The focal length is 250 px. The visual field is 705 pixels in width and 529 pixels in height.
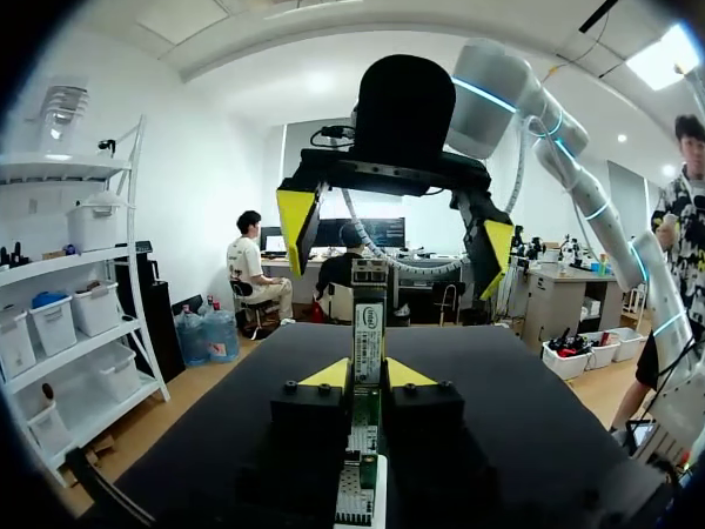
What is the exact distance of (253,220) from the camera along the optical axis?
2.18 metres

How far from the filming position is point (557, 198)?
2.41 meters

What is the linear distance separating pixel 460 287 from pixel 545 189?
2.04 metres

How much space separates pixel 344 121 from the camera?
2.90 metres

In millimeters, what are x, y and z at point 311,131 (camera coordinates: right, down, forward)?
(-572, -1815, 2995)

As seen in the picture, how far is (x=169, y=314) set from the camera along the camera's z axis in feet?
4.65

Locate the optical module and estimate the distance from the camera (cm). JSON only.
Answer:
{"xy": [368, 328], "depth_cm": 11.7}

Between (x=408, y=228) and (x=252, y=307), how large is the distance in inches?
77.85

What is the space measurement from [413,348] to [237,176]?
2.90 m

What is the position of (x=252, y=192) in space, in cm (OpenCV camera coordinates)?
(-133.6, -95.3, 298.8)

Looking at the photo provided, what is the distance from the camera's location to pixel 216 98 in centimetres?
195.4

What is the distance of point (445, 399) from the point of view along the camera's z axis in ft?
0.26

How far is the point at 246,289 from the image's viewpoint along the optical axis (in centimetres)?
215.6

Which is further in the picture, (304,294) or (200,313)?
(304,294)

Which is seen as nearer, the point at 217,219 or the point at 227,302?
the point at 217,219

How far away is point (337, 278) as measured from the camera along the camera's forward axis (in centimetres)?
181.3

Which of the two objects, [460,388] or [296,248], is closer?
[296,248]

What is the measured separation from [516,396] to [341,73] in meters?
2.67
